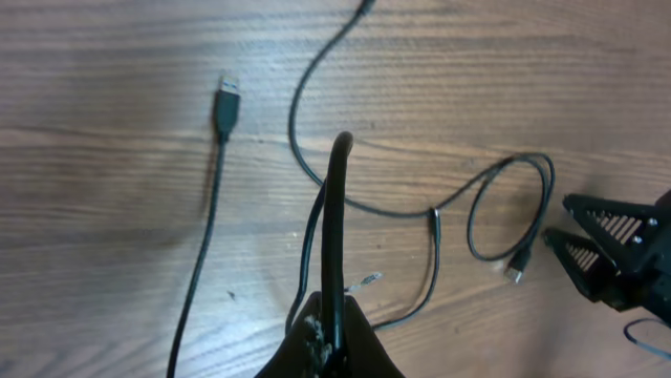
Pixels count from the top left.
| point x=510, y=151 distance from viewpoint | 14 in |
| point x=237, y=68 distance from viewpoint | 10 in |
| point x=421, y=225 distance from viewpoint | 13 in |
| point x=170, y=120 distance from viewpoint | 9 in |
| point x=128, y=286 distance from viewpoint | 10 in |
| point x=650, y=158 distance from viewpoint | 18 in |
